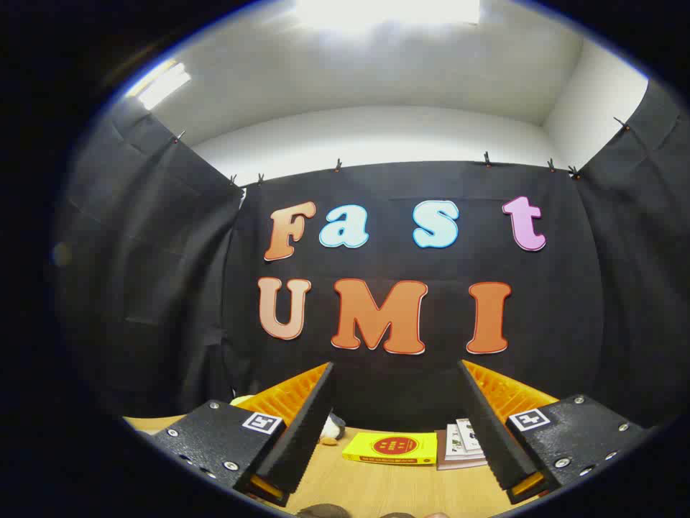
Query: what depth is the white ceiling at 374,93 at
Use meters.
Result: 1.928 m
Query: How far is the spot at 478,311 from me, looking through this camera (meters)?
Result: 0.755 m
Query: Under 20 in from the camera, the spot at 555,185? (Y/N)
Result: N
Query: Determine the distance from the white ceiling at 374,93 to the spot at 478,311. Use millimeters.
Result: 2573 mm
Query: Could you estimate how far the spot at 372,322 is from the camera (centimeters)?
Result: 89.9 cm
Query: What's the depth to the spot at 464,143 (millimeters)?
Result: 1600 mm
